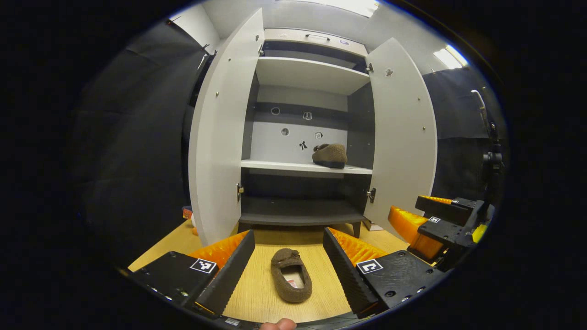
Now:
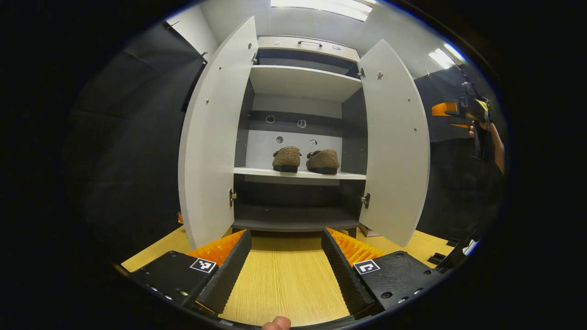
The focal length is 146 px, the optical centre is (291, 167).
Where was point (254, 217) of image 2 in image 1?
[260, 211]
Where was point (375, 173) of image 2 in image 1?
[382, 169]
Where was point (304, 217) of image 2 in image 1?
[309, 211]
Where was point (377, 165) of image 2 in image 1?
[385, 161]
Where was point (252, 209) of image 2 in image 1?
[258, 202]
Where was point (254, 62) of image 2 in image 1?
[260, 54]
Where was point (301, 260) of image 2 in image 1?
[307, 253]
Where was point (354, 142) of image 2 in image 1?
[360, 136]
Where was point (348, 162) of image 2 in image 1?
[353, 155]
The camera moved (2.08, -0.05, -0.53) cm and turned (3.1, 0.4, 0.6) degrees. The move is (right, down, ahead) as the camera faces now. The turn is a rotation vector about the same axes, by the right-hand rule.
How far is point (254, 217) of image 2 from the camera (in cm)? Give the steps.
In image 1: (260, 211)
Lens distortion: too large to triangulate
Estimated depth ≈ 52.5 cm
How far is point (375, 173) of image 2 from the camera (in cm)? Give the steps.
In image 1: (382, 169)
Lens distortion: too large to triangulate
Estimated depth ≈ 40.3 cm
